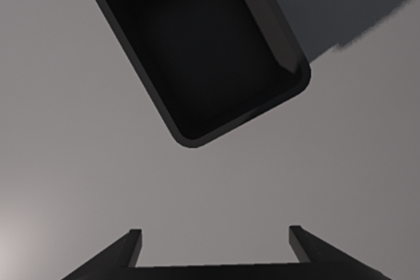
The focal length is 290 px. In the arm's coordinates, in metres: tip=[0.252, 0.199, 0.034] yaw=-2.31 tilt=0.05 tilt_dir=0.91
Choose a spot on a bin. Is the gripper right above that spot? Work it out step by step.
Bin: pixel (202, 28)
Where the gripper would land: (215, 169)
Offset right in the picture ≈ -0.011 m
Offset up in the picture ≈ 0.122 m
Picture right, in the arm's axes = (cos(yaw), sin(yaw)) = (cos(-2.31), sin(-2.31)) = (-0.674, -0.739)
Picture up, in the arm's axes = (-sin(yaw), cos(yaw)) = (0.739, -0.674)
Move = offset right * picture right + offset up * picture up = -0.011 * (-0.674, -0.739) + 0.122 * (0.739, -0.674) = (0.098, -0.074) m
Target = tip + move = (0.252, 0.199) + (0.098, -0.074) = (0.350, 0.125) m
Length of the move = sqrt(0.098^2 + (-0.074)^2) = 0.123 m
Lined up (within 0.02 m)? 0.123 >= 0.02, so no
